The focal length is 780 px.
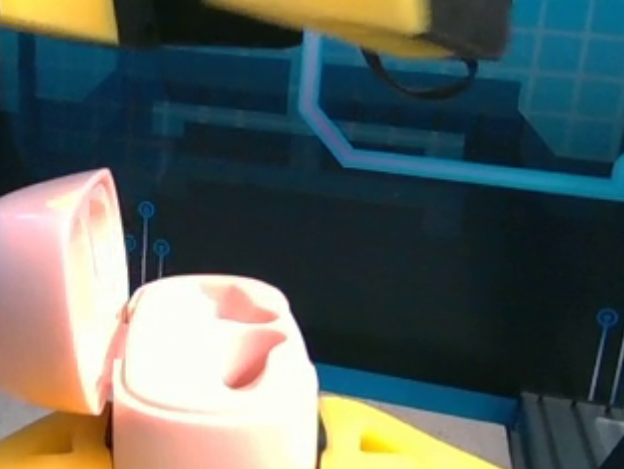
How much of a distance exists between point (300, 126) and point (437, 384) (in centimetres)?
28.6

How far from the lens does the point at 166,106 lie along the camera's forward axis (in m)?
0.747

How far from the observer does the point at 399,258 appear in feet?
2.495

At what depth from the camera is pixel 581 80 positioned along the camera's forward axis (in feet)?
2.257

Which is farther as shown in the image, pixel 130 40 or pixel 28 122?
pixel 28 122

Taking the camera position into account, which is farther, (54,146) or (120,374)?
(54,146)

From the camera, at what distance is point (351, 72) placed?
2.334ft

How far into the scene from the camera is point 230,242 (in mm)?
782

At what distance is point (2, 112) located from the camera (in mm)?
774

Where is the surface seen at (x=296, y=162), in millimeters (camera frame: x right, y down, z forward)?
(-16, -69, 746)

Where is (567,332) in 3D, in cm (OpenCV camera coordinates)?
(23.1, 8.8, 75.9)

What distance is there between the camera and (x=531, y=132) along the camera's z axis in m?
0.708

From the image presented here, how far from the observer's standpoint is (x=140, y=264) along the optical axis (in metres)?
0.805

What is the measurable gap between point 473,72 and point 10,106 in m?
0.460

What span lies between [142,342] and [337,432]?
23mm

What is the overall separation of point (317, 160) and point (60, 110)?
0.268 m

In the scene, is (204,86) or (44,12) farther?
(204,86)
